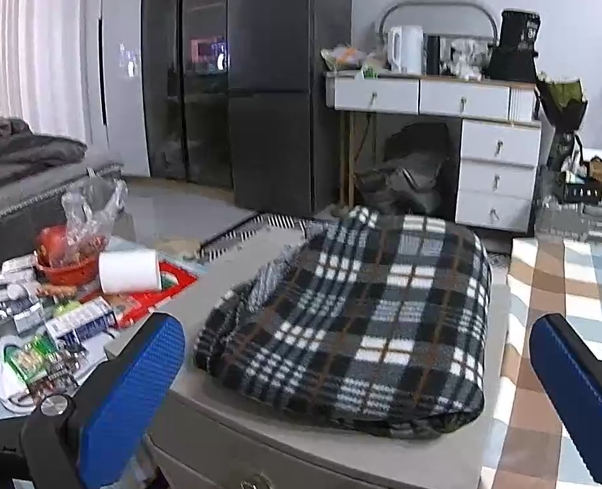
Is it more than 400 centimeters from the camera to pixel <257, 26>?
no

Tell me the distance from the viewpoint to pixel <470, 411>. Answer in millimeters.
The camera is 233 millimeters from pixel <470, 411>.

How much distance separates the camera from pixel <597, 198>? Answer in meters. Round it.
1.08 meters from the camera.

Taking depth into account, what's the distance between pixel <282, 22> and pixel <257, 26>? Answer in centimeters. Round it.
About 12 centimeters apart.

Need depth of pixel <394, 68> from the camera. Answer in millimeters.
1376 millimeters, roughly.

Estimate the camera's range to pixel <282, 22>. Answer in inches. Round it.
It's about 57 inches away.

